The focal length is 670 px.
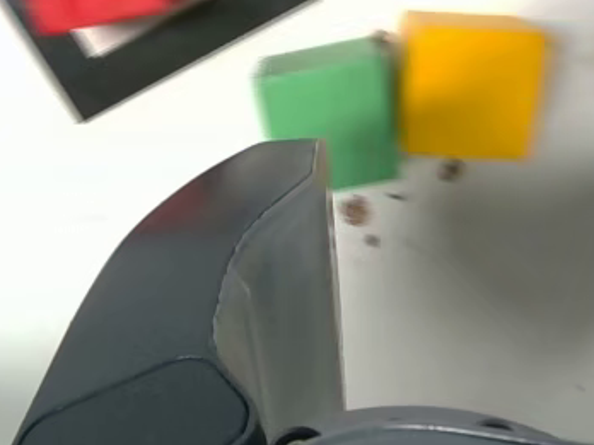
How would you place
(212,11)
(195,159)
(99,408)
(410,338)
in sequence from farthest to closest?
(410,338), (195,159), (212,11), (99,408)

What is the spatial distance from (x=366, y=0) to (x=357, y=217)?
8.2cm

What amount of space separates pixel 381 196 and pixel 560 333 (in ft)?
0.33

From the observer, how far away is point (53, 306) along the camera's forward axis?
28.1cm

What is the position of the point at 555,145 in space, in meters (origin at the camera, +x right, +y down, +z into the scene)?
(0.097, -0.029, 0.246)

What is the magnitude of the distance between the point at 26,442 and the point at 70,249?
21.0cm

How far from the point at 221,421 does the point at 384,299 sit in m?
0.21

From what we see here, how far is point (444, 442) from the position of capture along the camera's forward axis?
0.197ft

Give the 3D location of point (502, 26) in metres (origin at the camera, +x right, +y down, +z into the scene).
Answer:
(0.063, -0.060, 0.201)

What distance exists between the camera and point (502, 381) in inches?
11.44

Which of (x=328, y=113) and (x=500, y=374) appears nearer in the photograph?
(x=328, y=113)

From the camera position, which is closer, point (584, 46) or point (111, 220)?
point (584, 46)

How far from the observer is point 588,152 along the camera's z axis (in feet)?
0.81

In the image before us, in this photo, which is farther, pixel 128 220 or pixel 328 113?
pixel 128 220

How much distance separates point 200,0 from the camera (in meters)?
0.23

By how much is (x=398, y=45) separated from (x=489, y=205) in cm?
7.4

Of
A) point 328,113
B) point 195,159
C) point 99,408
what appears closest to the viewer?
point 99,408

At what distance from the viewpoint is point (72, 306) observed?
28.1 centimetres

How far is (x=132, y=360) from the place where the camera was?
0.252 feet

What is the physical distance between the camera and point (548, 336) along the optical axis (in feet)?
0.92

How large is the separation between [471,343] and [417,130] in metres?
0.12

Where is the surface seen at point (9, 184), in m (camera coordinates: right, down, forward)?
(-0.110, -0.015, 0.259)

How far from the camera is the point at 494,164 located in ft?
0.82
